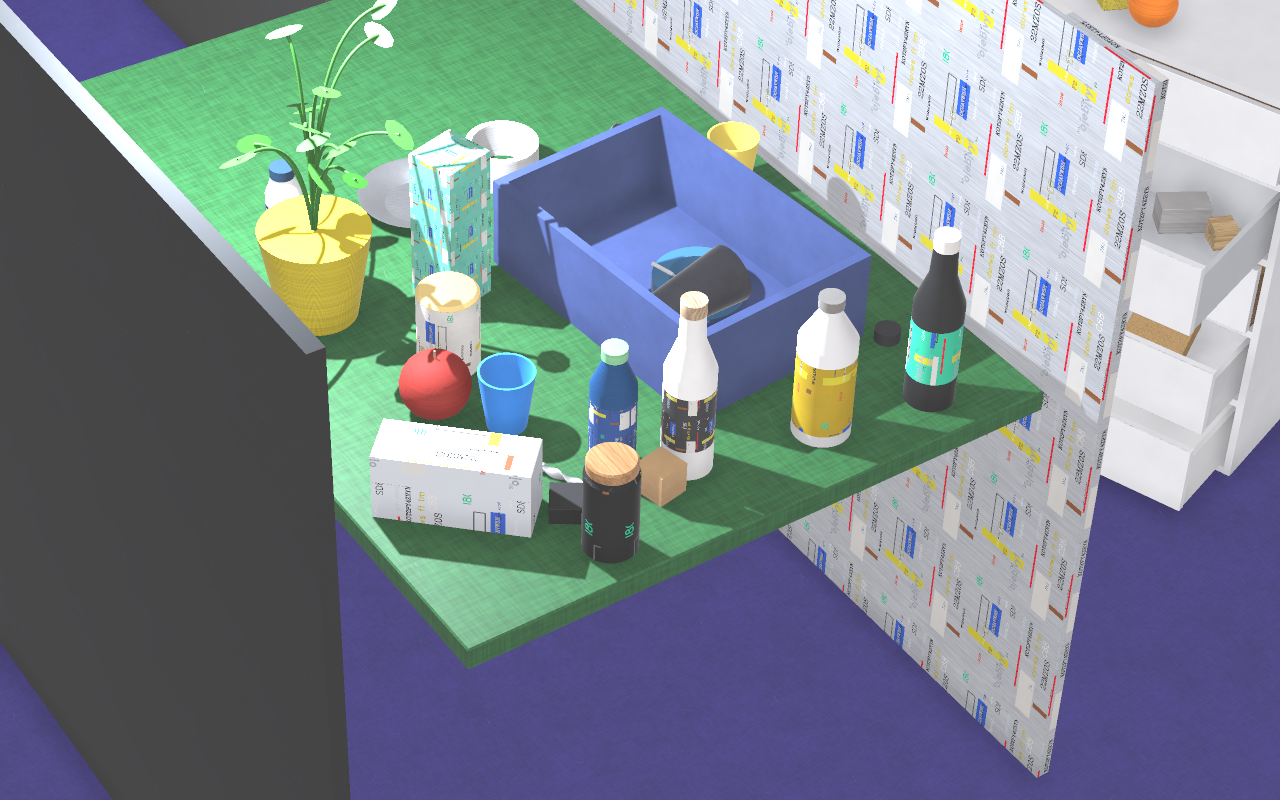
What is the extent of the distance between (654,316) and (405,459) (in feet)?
1.163

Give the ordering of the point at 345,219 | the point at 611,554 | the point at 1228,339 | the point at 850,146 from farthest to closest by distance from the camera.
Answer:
the point at 1228,339 → the point at 850,146 → the point at 345,219 → the point at 611,554

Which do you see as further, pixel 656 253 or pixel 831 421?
pixel 656 253

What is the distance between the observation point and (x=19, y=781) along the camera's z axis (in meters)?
3.744

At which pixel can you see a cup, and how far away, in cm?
(506, 391), 317.3 cm

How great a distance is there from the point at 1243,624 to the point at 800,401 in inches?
43.79

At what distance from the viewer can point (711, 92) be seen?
3.883m

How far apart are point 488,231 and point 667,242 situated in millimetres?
254

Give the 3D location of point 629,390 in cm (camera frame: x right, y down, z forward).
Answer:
(-1.1, -1.0, 310.6)

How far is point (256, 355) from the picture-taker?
105.82 inches

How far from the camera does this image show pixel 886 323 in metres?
3.380

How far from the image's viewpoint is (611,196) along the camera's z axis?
353.7cm

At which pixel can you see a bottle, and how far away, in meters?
(936, 329), 3.204 meters

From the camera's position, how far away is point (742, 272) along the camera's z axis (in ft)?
10.940

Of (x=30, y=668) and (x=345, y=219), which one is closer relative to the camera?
(x=345, y=219)

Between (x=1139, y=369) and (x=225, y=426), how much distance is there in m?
1.724

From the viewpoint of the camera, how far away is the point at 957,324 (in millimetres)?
3208

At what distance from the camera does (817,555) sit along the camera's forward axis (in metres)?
4.087

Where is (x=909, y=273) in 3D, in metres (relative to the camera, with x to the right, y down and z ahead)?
(0.341, -0.160, 3.629)
